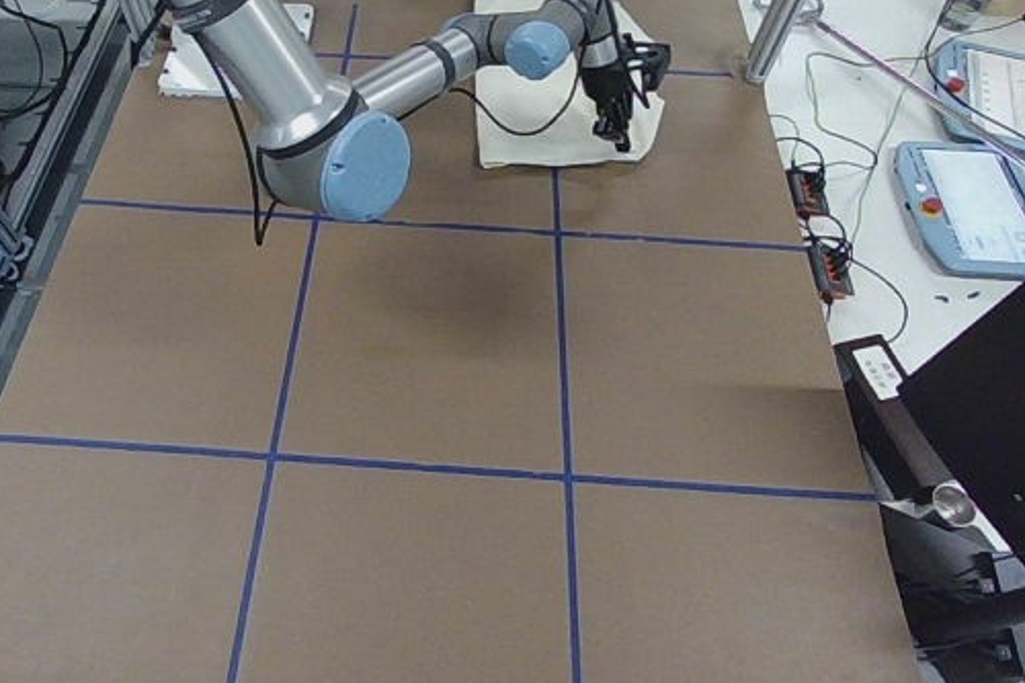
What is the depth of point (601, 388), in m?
1.085
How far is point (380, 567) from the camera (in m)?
0.947
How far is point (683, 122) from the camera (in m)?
1.390
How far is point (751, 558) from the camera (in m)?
0.953
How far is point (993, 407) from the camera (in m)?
0.879
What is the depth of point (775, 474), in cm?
101.2
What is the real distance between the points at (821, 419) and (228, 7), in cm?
94.2
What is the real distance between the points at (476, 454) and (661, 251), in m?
0.459
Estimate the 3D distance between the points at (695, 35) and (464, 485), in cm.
103.3
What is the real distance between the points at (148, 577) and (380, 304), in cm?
47.9
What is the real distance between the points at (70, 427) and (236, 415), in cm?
22.9
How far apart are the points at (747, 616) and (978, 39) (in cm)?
146.3
